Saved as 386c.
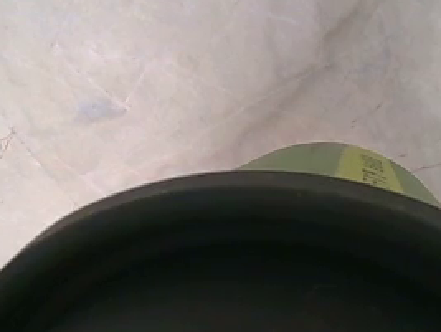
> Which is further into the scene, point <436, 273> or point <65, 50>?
point <65, 50>
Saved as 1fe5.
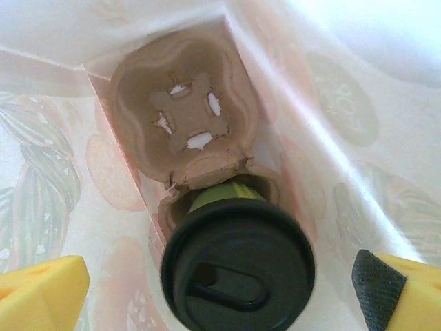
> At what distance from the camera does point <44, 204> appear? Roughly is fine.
approximately 28 cm
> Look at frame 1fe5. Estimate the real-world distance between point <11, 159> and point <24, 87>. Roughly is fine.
approximately 7 cm
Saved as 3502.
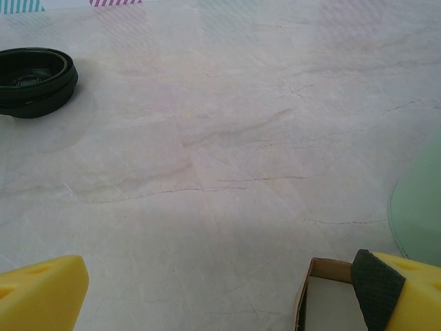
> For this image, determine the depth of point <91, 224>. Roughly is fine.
approximately 18 cm
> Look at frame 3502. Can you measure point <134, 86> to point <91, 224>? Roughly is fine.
approximately 15 cm
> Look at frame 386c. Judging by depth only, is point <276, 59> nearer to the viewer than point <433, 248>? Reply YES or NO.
NO
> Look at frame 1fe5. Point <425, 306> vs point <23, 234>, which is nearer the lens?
point <425, 306>
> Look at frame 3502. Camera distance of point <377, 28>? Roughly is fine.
approximately 28 cm
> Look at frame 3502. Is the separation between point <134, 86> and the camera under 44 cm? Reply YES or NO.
YES
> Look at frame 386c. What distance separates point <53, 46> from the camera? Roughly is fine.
approximately 18 cm
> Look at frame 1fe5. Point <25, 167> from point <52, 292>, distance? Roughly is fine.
approximately 25 cm
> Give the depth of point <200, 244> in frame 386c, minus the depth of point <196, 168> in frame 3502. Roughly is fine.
-14 cm
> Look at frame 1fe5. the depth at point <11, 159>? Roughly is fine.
approximately 27 cm
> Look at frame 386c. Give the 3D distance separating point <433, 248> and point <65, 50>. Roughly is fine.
approximately 14 cm
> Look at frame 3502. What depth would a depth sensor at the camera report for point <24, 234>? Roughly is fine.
approximately 19 cm
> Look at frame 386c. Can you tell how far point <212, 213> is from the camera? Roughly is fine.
approximately 6 cm
